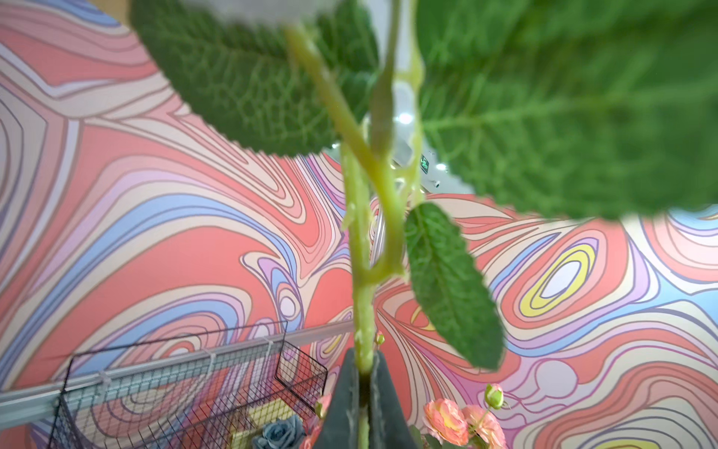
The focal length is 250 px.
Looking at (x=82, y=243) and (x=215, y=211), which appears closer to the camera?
(x=82, y=243)

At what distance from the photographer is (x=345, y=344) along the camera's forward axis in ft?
2.990

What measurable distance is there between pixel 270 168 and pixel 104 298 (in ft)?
1.202

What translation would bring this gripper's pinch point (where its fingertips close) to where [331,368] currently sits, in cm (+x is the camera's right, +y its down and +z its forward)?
(-10.1, 42.5, 76.6)

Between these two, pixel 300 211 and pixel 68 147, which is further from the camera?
pixel 300 211

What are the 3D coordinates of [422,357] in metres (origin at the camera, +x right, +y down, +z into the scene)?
(0.206, 0.428, 0.841)

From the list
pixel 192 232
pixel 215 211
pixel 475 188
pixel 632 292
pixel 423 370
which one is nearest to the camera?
pixel 475 188

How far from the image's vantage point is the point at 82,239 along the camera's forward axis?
0.358m

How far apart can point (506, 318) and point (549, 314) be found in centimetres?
10.4

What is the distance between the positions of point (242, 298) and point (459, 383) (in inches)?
26.61

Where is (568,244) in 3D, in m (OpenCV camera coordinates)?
(0.558, 0.059, 0.673)

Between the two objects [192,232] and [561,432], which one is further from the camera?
[561,432]

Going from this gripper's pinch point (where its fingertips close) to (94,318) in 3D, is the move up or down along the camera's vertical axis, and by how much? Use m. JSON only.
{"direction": "down", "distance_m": 0.087}

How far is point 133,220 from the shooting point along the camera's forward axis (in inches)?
15.88

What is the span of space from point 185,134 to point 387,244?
20.53 inches

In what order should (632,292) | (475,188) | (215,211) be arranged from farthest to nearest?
1. (632,292)
2. (215,211)
3. (475,188)

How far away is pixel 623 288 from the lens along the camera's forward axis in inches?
23.79

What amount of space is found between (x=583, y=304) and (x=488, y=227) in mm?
288

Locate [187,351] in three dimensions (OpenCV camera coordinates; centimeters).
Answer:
(-33.3, 23.6, 48.2)

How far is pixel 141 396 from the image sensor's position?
428 millimetres

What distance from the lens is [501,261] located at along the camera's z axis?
0.755m

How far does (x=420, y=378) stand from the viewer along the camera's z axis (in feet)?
2.738

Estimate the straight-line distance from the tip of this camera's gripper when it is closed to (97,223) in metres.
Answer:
0.478

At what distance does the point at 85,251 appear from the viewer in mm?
362

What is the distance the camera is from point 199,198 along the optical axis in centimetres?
48.3

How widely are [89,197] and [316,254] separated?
1.614 ft

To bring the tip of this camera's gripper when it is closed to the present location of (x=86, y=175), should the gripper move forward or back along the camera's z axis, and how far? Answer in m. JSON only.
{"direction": "forward", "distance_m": 0.262}
